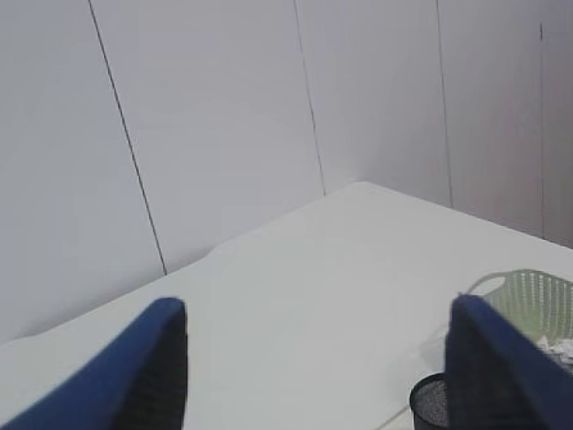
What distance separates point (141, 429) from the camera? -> About 95 millimeters.
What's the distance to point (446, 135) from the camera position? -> About 1595 millimeters.
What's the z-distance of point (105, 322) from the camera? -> About 1106 millimeters.
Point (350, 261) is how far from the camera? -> About 1150 millimeters.
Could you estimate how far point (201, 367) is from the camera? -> About 951 millimeters.
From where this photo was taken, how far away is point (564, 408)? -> About 80 millimeters.
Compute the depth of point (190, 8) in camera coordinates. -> About 1120 millimeters.
